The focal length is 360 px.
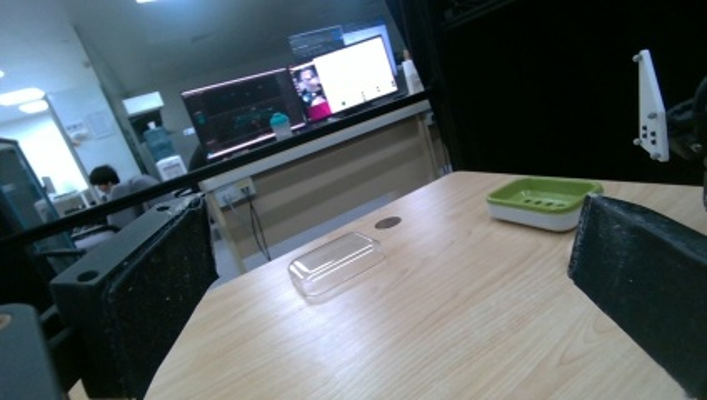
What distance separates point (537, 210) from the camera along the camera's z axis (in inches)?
18.18

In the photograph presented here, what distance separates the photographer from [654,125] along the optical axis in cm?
29.3

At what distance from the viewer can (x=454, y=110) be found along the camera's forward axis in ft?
4.08

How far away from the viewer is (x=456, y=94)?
123.1cm

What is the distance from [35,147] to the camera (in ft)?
10.40

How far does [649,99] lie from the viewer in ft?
0.97

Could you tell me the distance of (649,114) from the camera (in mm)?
295

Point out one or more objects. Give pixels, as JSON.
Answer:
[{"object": "green dish", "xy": [541, 200]}, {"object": "clear plastic lid", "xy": [335, 264]}]
